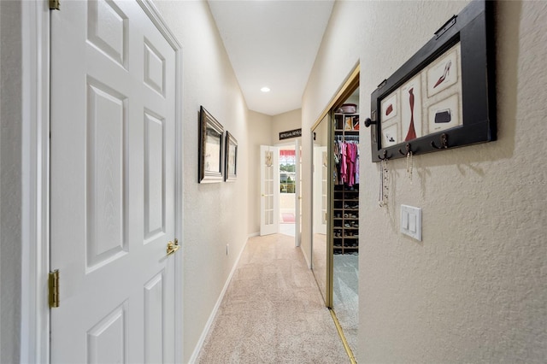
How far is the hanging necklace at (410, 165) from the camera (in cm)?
78.9
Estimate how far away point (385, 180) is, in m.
0.989
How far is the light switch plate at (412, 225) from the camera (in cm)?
78.2
